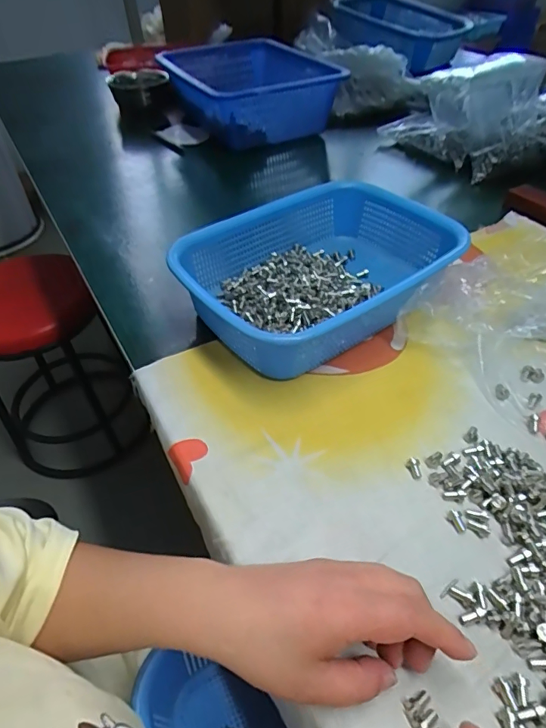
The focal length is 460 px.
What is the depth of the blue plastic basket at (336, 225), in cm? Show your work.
Edges: (217, 337), (437, 212)
Physical size ≈ 27.2 cm
Apparent size = √((437 - 217)² + (337 - 212)²) = 253 px
Distance from the camera = focal length × physical size / apparent size = 460 × 27.2 / 253 = 49.5 cm
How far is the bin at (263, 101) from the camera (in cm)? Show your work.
Edges: (177, 95), (349, 72)
Physical size ≈ 33.4 cm
Apparent size = √((349 - 177)² + (95 - 72)²) = 174 px
Distance from the camera = focal length × physical size / apparent size = 460 × 33.4 / 174 = 88.3 cm
